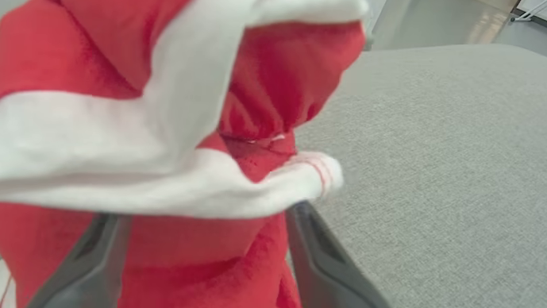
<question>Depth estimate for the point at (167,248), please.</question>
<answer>Somewhere near 106 millimetres.</answer>
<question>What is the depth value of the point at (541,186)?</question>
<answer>It's 304 millimetres away.</answer>
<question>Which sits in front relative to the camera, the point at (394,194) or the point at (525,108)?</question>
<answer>The point at (394,194), I think.</answer>
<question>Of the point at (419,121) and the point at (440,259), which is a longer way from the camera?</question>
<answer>The point at (419,121) is deeper.</answer>
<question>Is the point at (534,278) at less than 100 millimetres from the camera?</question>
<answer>no</answer>
